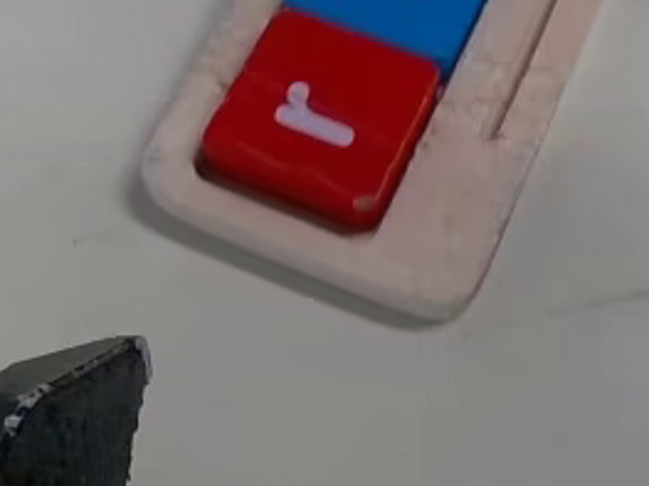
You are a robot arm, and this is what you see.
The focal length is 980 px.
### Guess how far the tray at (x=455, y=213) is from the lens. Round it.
~16 cm.

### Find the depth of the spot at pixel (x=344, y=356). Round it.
~15 cm.

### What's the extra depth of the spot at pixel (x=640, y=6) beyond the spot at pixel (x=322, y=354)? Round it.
~3 cm.

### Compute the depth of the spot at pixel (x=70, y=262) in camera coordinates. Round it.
~16 cm.

